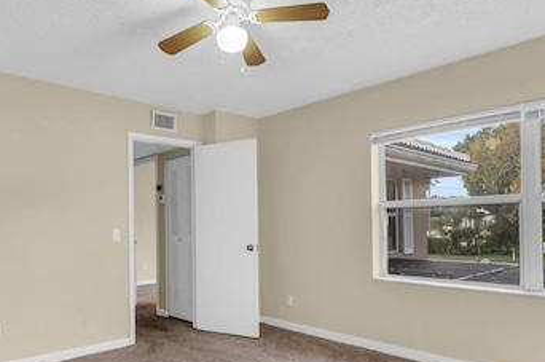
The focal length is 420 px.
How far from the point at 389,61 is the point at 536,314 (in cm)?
220

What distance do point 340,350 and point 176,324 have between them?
204 centimetres

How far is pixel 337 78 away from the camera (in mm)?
3917

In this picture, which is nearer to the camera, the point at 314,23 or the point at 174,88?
the point at 314,23

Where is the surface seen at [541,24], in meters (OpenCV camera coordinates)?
(1.78, -1.03, 2.99)

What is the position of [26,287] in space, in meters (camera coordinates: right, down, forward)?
(-2.12, 0.92, 3.42)

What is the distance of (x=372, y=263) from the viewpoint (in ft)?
13.3

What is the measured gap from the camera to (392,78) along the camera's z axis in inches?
156

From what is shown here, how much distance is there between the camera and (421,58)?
3483 mm

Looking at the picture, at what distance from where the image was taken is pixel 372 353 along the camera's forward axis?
3.81 metres

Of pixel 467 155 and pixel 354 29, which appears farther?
pixel 467 155

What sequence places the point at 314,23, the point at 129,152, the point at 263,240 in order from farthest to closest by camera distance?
the point at 263,240
the point at 129,152
the point at 314,23

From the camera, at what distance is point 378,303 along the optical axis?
3929 millimetres

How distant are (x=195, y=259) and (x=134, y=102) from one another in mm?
1813

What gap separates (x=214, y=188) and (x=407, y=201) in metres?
2.02

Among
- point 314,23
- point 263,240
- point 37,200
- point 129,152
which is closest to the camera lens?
point 314,23

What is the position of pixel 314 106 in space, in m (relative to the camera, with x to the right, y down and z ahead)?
(0.45, -0.79, 4.66)

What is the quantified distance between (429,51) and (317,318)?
276cm

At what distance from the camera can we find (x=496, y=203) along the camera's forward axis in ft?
11.1

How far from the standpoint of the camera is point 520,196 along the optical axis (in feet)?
10.6

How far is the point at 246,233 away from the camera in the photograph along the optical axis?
4416 millimetres

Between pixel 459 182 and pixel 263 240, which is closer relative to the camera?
pixel 459 182

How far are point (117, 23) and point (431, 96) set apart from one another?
2580mm
